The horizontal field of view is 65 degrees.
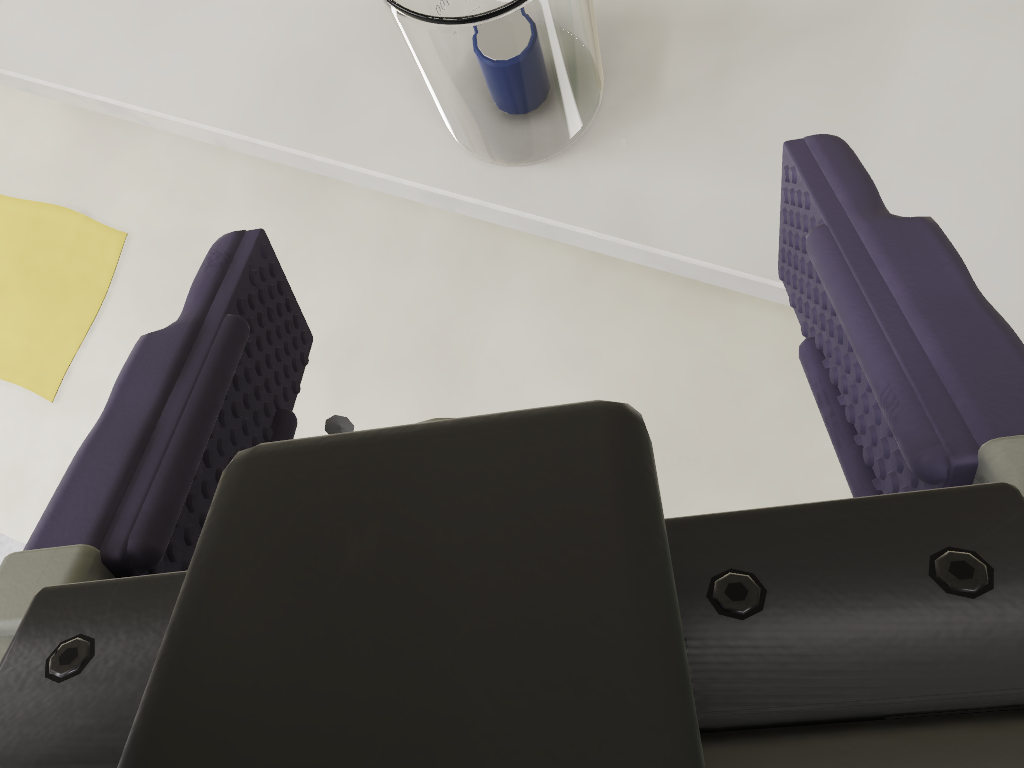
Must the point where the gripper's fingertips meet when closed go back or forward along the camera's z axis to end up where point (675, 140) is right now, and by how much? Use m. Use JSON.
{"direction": "forward", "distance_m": 0.166}

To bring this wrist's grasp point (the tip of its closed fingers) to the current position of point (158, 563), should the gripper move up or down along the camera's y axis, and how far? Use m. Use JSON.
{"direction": "down", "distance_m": 0.049}

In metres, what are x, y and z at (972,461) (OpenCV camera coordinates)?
(0.049, 0.008, 0.086)

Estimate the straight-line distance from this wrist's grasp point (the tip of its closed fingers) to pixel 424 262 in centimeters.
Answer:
66.9

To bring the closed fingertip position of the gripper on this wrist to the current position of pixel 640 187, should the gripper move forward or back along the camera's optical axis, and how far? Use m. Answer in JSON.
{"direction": "forward", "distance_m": 0.165}

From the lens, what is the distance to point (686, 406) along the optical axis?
732 mm

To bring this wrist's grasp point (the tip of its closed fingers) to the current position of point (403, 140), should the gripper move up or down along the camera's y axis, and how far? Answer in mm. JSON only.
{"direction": "up", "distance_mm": 78}

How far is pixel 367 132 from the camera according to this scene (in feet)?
1.149

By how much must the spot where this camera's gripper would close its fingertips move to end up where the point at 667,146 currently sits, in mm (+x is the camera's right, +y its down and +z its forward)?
(59, -68, 166)

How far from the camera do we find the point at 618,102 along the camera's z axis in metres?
0.331

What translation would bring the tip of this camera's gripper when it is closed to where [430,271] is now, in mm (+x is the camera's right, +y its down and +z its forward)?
(-84, -86, 653)

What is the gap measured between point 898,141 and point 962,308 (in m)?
0.237

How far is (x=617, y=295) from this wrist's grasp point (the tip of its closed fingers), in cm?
62.1

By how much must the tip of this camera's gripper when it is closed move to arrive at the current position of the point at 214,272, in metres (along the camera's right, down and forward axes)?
(-0.055, 0.007, -0.014)

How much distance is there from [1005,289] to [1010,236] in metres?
0.020

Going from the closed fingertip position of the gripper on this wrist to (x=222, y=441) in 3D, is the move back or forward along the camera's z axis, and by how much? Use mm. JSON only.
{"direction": "back", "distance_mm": 31}

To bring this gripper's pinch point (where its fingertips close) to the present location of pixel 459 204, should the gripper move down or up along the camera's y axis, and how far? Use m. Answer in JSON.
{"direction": "up", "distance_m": 0.050}

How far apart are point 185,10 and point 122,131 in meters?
0.618

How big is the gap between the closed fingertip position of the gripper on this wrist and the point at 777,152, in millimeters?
197

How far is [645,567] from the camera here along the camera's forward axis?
46 millimetres
